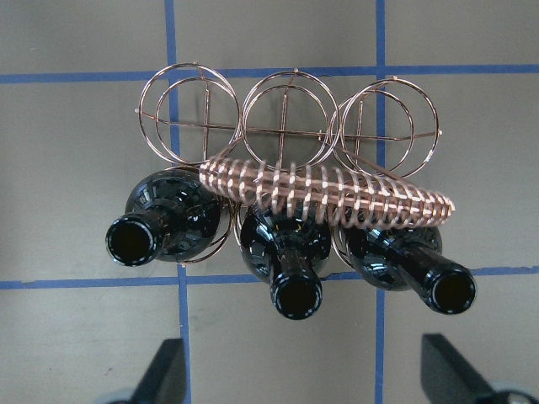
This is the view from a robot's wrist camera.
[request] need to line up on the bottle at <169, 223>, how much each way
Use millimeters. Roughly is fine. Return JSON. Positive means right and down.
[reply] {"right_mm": -73, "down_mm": -39}
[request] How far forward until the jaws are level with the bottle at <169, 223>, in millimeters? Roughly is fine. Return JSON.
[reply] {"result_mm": 77}
